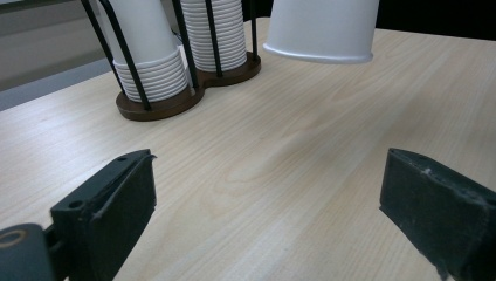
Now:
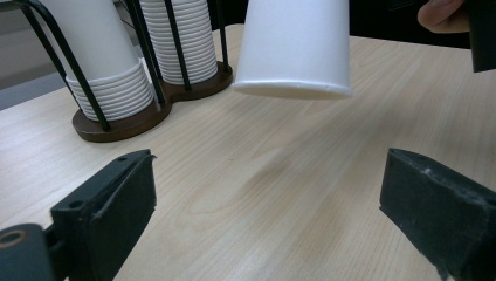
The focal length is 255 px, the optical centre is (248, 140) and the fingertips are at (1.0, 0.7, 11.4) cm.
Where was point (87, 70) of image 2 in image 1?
[134, 55]
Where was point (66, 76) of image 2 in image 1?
[113, 60]
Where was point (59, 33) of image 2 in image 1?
[115, 21]
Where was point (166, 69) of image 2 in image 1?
[201, 57]
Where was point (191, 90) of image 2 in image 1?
[222, 77]
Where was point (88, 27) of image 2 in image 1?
[137, 16]
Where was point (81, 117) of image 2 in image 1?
[123, 98]
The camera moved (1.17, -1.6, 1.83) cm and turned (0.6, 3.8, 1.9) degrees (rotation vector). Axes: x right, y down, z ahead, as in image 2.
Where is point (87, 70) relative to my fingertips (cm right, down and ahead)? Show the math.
Match in image 1: (134, 55)
Lens distortion: small
Corrected for the turn = (134, 55) rotated by (-0.6, -3.8, -1.9) degrees = (111, 59)
Disparity in x = 111 − 87 = 24 px
Pixels from centre = 111 − 248 = -137 px
Depth = (focal length × move right − pixels from centre × move ahead) ÷ disparity = (255 × 1.17 − (-137) × 1.83) ÷ 24 = (298.35 − (-250.71)) ÷ 24 = 549.06 ÷ 24 = 22.9 cm
Right of the camera = (x − centre x) × depth ÷ focal length = (87 − 248) × 22.9 ÷ 255 = -14.5 cm
Down from the camera = (y − centre y) × depth ÷ focal length = (70 − 140) × 22.9 ÷ 255 = -6.3 cm
Offset = (right, down, depth) − fingertips = (-14.5, -6.3, 22.9) − (1.0, 0.7, 11.4) = (-15.5, -7.0, 11.5) cm
If I closed now, would that point be between the fingertips? no
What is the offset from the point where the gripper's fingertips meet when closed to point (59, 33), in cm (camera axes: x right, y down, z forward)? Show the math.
Match in image 1: (115, 21)
Lens distortion: small
Corrected for the turn = (115, 21) rotated by (-0.6, -3.8, -1.9) degrees = (89, 25)
Disparity in x = 89 − 59 = 30 px
Pixels from centre = 89 − 248 = -159 px
Depth = (focal length × move right − pixels from centre × move ahead) ÷ disparity = (255 × 1.17 − (-159) × 1.83) ÷ 30 = (298.35 − (-290.97)) ÷ 30 = 589.32 ÷ 30 = 19.6 cm
Right of the camera ≈ -14.7 cm
Down from the camera ≈ -8.4 cm
Offset = (right, down, depth) − fingertips = (-14.7, -8.4, 19.6) − (1.0, 0.7, 11.4) = (-15.7, -9.1, 8.2) cm
If I closed now, would that point be between the fingertips? no
